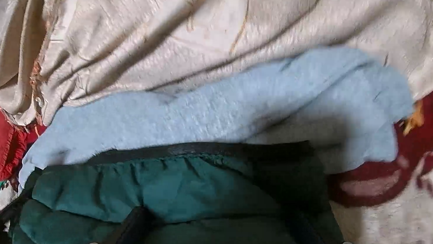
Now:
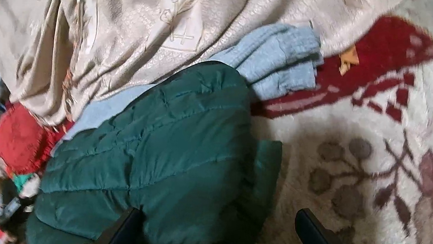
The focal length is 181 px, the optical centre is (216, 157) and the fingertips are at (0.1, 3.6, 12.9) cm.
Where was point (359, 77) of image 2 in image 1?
[421, 144]
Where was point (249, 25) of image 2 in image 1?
[320, 37]
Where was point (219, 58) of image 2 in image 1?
[274, 80]
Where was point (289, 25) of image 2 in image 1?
[369, 55]
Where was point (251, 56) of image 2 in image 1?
[328, 95]
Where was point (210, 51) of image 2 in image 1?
[252, 59]
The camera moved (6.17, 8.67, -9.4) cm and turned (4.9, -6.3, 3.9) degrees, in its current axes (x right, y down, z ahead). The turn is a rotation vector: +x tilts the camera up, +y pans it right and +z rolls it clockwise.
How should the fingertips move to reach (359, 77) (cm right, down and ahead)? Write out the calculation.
Same point in image 1: (421, 144)
Lens distortion: too large to triangulate
Depth by eye ≈ 17.7 cm
Right of the camera ≈ 20.2 cm
Down from the camera ≈ -11.3 cm
Offset = (right, down, depth) - fingertips = (20.2, -11.3, 17.7) - (0.1, 3.6, 12.9) = (20.1, -14.9, 4.8) cm
Between the fingers? no
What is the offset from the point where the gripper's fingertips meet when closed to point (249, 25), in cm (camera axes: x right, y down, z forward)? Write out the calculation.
Same point in image 1: (320, 37)
Lens distortion: too large to triangulate
Depth by eye ≈ 22.6 cm
Right of the camera ≈ 5.1 cm
Down from the camera ≈ -20.7 cm
Offset = (right, down, depth) - fingertips = (5.1, -20.7, 22.6) - (0.1, 3.6, 12.9) = (5.0, -24.3, 9.7) cm
Between the fingers? no
